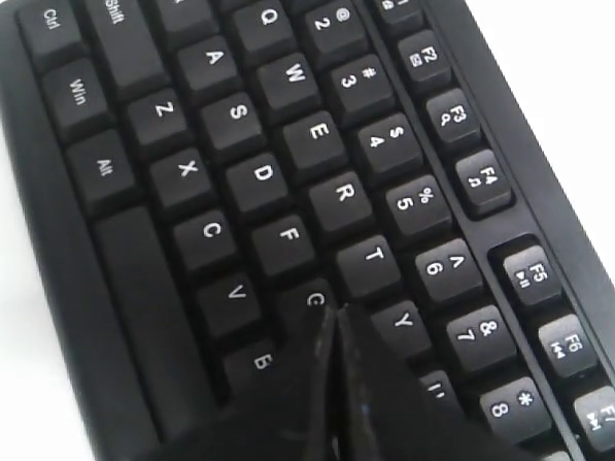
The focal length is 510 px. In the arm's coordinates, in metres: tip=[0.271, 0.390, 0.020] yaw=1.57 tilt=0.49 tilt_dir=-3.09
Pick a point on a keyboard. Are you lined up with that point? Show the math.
Keyboard: pixel (234, 165)
Going straight down, the gripper lands at: (335, 362)
Offset right in the image ≈ -0.029 m
Offset up in the image ≈ 0.053 m
Image right, in the arm's axes = (cos(yaw), sin(yaw)) = (cos(1.57), sin(1.57)) = (0.001, 1.000)
Image up, in the arm's axes = (-sin(yaw), cos(yaw)) = (-1.000, 0.001)
Move = offset right · image right + offset up · image up = -0.029 · (0.001, 1.000) + 0.053 · (-1.000, 0.001) = (-0.053, -0.029) m
Target = tip + move = (0.271, 0.390) + (-0.053, -0.029) = (0.218, 0.361) m
Distance to move = √((-0.053)² + (-0.029)²) = 0.060 m
Lined up (within 0.02 m)? 0.060 ≥ 0.02, so no
